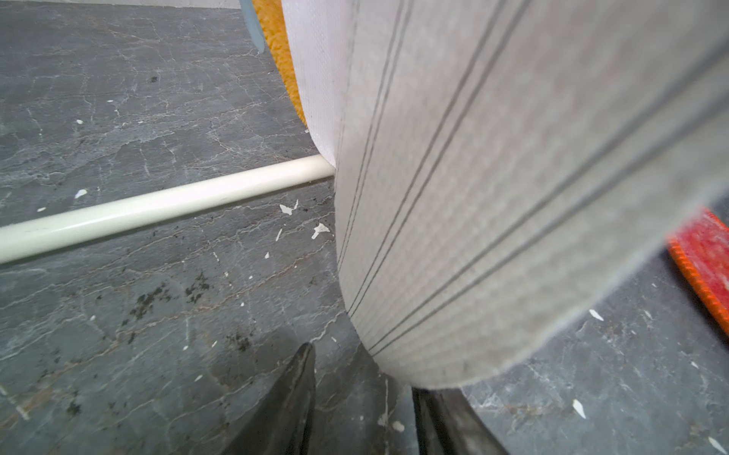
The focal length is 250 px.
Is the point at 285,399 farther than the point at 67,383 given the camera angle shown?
No

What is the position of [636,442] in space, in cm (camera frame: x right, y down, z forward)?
(11.2, 8.7, 10.5)

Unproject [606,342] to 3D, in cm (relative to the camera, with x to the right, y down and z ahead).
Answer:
(12.3, 5.9, 12.8)

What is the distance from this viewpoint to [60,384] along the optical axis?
0.09 meters

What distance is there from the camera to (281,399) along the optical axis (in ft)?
0.22

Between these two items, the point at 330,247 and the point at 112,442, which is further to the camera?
the point at 330,247

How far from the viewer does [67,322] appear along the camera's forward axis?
0.10 m

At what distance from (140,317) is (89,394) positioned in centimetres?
2.6

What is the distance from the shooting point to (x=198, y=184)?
12.4cm

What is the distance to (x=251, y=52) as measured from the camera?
0.870 ft

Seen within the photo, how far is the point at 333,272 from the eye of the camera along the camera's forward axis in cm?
13.2

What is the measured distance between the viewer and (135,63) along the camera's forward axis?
22.6 cm

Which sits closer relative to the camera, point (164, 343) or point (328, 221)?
point (164, 343)

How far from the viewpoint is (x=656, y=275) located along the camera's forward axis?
15.9cm

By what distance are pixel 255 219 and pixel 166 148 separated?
8.6 centimetres

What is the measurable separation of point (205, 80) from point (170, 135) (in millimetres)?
75

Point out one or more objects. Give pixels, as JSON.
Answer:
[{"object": "striped insole", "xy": [493, 196]}]

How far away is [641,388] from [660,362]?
22 millimetres
